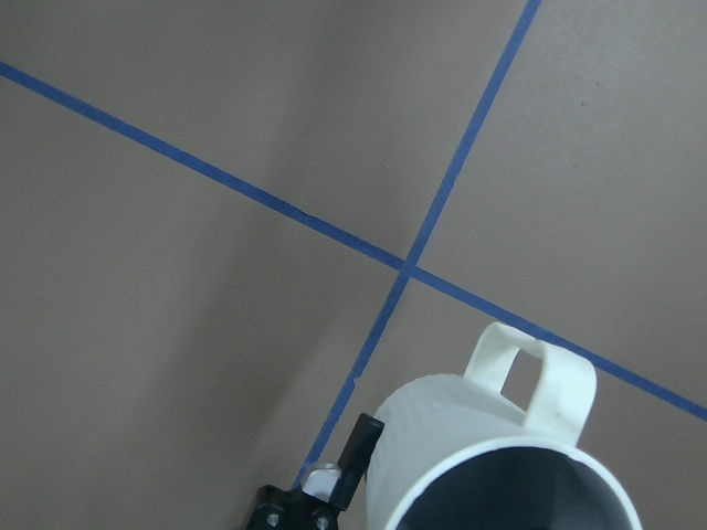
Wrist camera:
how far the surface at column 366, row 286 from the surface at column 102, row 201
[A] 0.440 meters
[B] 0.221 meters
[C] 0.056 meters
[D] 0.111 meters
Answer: B
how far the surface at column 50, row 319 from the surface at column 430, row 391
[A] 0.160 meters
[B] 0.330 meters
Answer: B
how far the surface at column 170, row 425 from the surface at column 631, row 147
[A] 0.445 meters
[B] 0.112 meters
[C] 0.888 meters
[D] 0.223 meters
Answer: A
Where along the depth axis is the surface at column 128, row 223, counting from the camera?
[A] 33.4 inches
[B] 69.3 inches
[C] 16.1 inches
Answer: C
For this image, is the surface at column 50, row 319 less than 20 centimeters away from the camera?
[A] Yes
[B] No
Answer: B
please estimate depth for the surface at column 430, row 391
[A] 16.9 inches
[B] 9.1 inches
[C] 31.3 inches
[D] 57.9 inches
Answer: B
